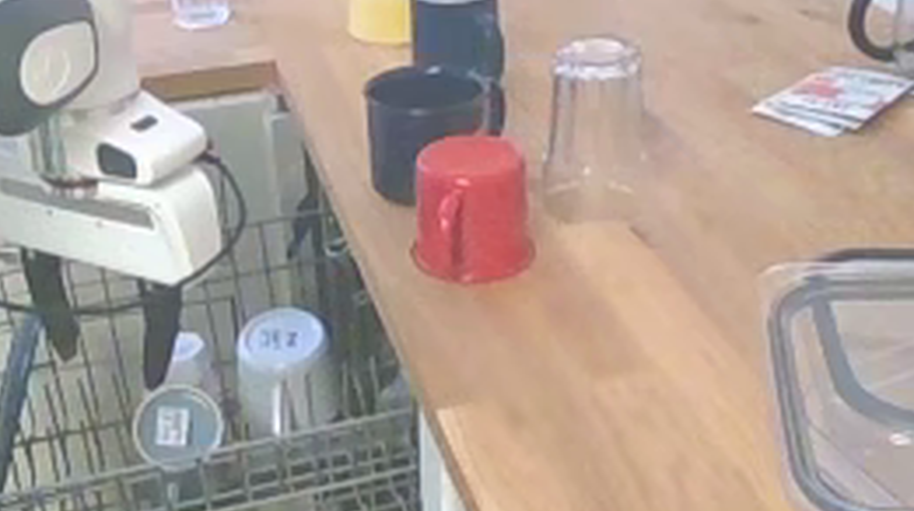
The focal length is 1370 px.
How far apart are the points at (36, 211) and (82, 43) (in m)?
0.178
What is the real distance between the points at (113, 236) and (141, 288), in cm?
4.4
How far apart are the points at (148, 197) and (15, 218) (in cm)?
14.2
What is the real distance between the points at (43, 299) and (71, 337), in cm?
4.0
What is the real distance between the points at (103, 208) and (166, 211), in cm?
6.5
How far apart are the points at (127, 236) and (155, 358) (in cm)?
10.0
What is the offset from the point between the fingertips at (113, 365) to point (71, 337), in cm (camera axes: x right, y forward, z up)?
-3.5, 1.7, 1.8
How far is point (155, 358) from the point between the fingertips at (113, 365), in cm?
5.7
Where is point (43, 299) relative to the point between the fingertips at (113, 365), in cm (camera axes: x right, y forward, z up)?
-5.1, -0.2, 4.9
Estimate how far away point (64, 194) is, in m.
0.957
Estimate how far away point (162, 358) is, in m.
0.983
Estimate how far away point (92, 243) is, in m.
0.955
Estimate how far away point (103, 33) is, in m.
0.892
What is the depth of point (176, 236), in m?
0.905
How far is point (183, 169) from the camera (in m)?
0.919
